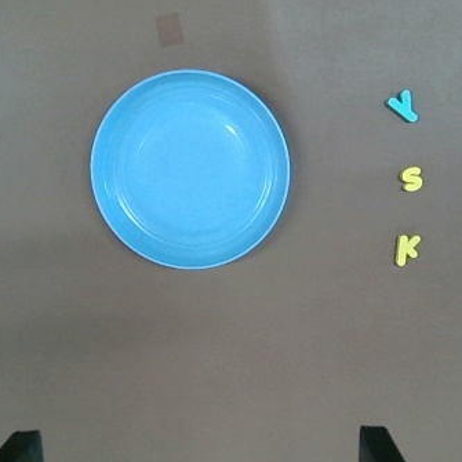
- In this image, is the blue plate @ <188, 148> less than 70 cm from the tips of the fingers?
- yes
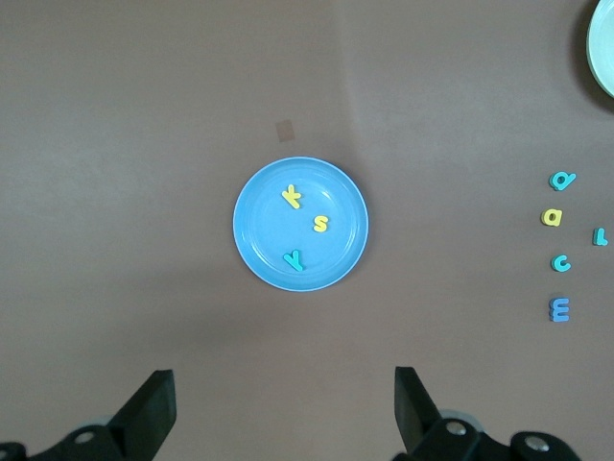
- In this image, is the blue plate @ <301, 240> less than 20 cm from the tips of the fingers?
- no
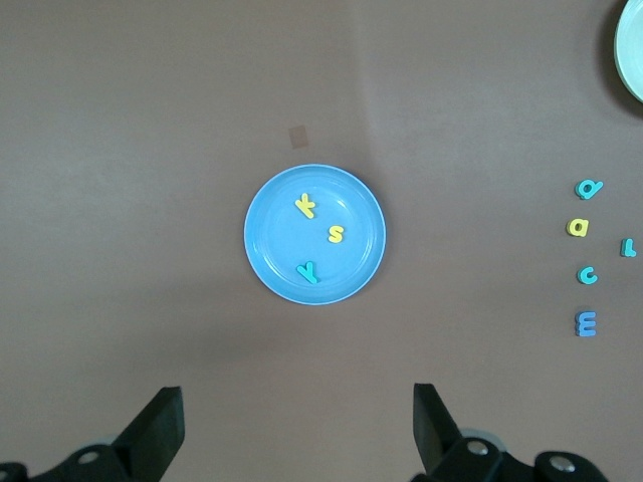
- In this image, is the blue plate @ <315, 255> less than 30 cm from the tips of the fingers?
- no
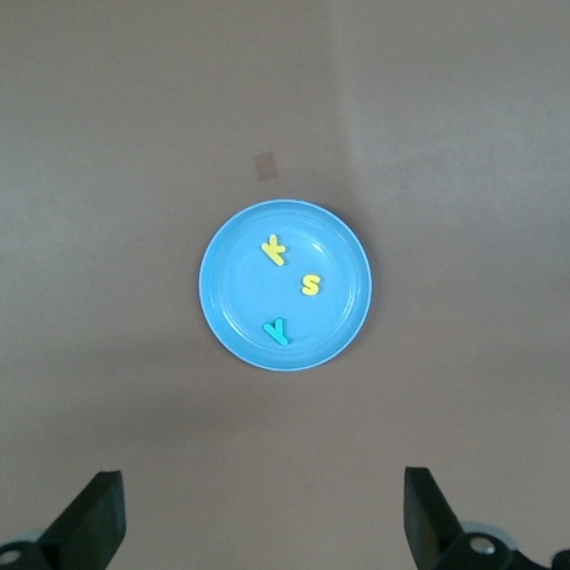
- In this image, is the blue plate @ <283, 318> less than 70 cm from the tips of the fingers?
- yes
